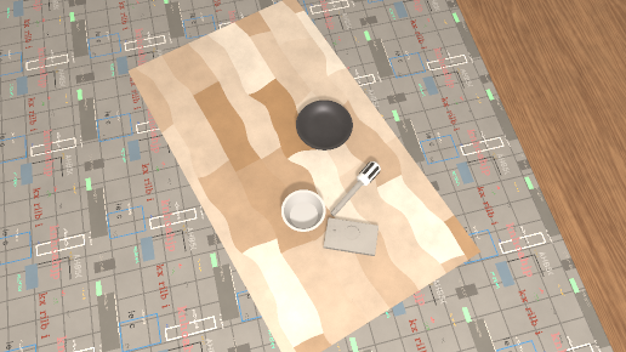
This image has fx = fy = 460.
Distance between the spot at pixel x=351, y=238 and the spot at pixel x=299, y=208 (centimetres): 10
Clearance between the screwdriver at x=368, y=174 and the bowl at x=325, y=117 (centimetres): 5
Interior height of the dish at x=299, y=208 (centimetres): 2
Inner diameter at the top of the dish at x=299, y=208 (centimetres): 6
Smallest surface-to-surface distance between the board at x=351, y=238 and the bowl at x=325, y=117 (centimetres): 11
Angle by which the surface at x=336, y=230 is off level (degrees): 0
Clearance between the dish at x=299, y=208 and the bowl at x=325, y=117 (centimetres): 8
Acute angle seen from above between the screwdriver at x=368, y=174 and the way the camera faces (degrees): 41
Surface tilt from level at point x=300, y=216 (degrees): 0
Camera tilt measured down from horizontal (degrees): 66
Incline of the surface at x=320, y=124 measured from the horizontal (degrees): 0
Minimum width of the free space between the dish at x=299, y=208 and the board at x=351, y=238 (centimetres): 1
